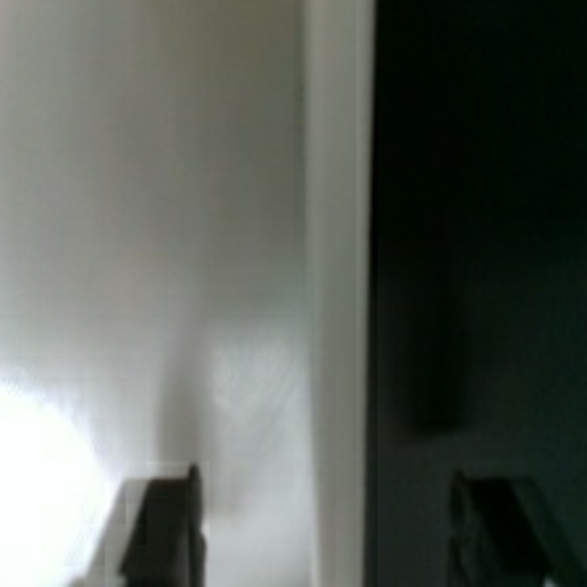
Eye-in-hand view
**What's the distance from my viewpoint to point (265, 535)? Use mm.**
approx. 106 mm

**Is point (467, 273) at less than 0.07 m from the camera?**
no

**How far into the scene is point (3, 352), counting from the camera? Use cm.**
approx. 9.2 cm

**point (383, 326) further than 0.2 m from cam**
no

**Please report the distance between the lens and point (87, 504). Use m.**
approx. 0.102 m

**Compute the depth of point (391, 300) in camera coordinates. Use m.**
approx. 0.096 m

